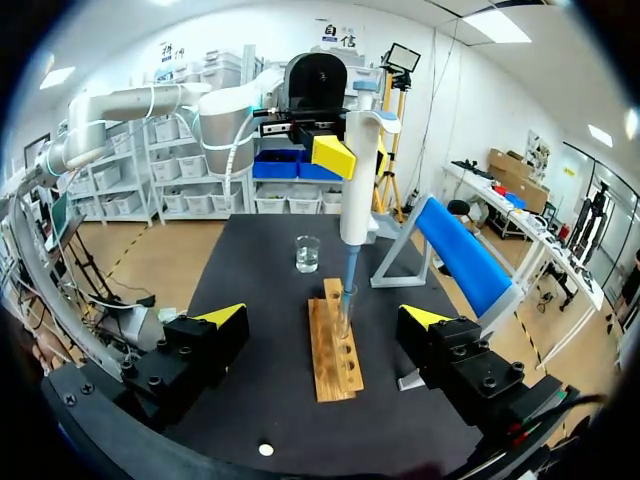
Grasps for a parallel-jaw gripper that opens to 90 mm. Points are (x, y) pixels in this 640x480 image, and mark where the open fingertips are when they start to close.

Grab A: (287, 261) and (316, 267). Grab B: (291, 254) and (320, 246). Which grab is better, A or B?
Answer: B

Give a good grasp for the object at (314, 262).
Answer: [[292, 252], [322, 252]]

